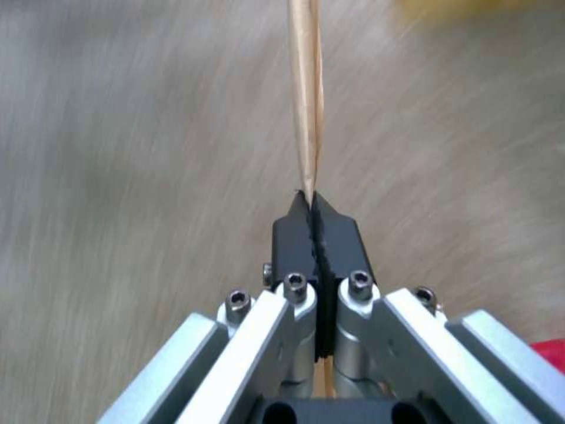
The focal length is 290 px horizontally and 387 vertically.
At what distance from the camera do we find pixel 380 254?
0.227 m

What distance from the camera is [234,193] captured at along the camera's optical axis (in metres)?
0.236

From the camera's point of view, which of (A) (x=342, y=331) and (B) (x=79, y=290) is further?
(B) (x=79, y=290)

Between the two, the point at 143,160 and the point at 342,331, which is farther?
the point at 143,160

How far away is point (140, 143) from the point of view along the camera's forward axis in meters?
0.244

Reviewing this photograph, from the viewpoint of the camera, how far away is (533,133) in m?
0.278

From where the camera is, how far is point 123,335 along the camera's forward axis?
0.649 feet

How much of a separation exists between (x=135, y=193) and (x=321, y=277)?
18.6 cm

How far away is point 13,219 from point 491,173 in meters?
0.405

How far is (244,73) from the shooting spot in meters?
0.275

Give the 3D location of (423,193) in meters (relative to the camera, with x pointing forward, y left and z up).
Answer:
(0.248, -0.124, 0.012)

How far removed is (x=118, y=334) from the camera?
0.198 metres

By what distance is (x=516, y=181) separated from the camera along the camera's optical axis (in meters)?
0.259

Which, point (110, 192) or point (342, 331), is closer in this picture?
point (342, 331)

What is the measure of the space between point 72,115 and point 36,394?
0.551 feet

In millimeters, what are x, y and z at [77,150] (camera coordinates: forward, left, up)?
(239, 173, 39)

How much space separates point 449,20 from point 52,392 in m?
0.447

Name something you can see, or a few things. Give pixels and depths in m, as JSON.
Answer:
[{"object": "stick", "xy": [307, 106], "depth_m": 0.123}]
